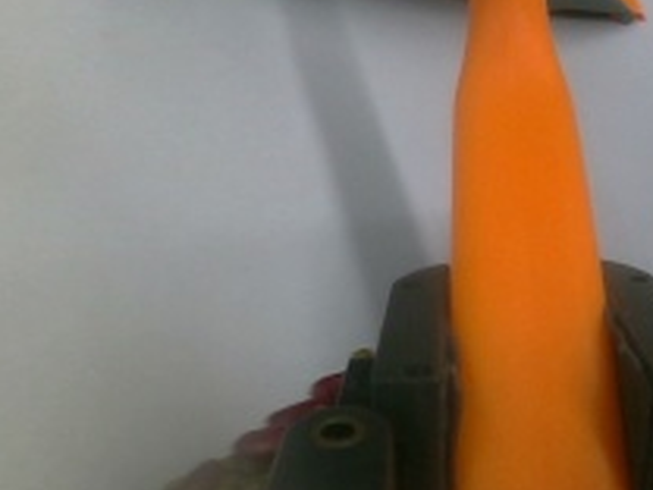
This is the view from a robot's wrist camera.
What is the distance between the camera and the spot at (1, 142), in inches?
7.7 in or so.
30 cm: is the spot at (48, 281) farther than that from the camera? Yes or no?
no
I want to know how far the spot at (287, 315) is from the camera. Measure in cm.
16.5 cm, roughly.
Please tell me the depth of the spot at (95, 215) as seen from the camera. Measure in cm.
Maybe 18.1 cm.
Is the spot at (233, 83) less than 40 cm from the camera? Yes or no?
yes
